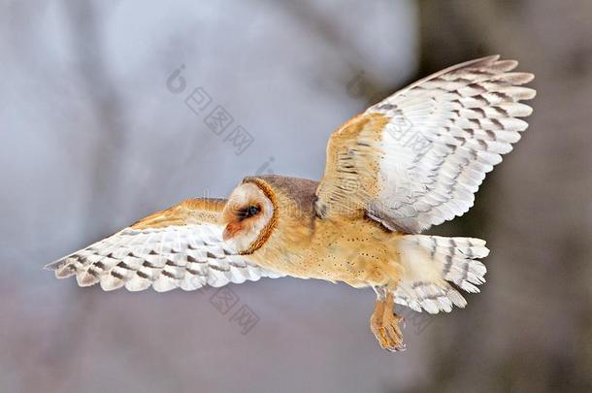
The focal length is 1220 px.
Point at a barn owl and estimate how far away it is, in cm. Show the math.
Position in the image: (345, 207)
Edges: (58, 277), (524, 129)
Span in pixels = √((524 − 58)² + (277 − 129)²) = 489 px
True span ≈ 60.0 cm
Depth = focal length × true span / span in pixels = 1220 × 60.0 / 489 = 149.7 cm
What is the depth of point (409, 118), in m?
1.400
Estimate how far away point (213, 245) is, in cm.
171.8
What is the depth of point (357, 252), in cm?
151.4
